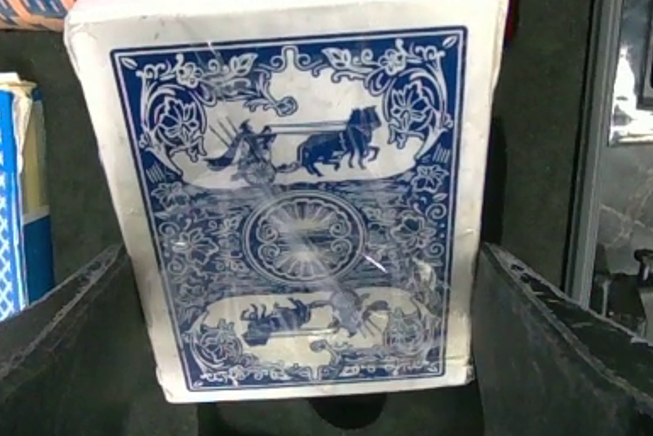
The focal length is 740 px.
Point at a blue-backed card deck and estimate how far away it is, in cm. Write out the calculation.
Position in the image: (285, 77)
Endpoints: (112, 194), (484, 162)
Apparent size = √((484 - 112)² + (194 - 162)²) = 373 px
Physical size ≈ 6.2 cm
Depth = focal length · physical size / apparent size = 740 · 6.2 / 373 = 12.3 cm
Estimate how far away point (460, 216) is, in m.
0.13
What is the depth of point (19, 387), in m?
0.08
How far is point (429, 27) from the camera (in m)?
0.11
